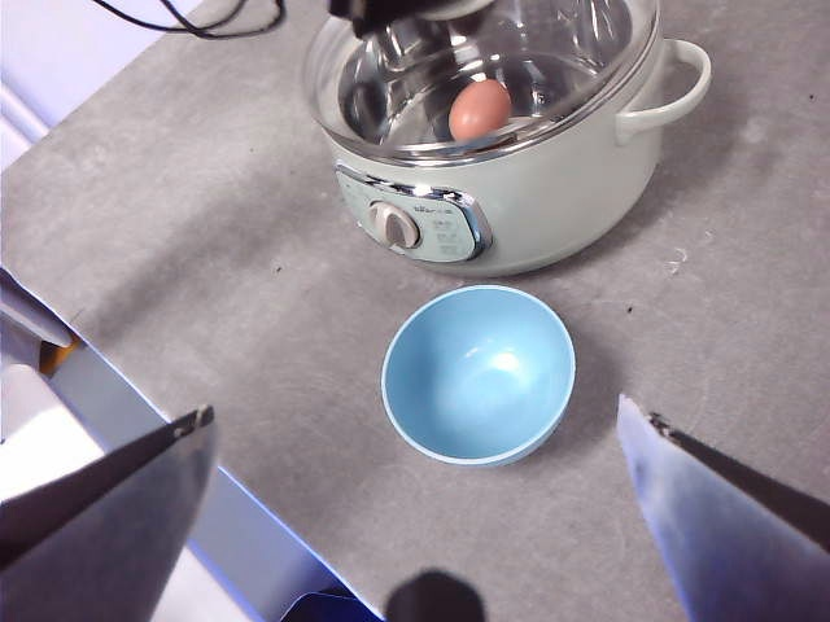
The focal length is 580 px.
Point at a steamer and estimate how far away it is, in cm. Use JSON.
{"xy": [519, 182], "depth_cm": 35.3}
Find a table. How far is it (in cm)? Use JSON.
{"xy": [235, 259], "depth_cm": 54.9}
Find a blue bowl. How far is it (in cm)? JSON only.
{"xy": [479, 373], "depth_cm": 40.4}
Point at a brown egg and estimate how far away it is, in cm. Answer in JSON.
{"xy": [479, 109], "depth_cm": 43.7}
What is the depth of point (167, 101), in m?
0.734
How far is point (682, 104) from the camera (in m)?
0.333
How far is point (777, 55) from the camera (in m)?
0.496
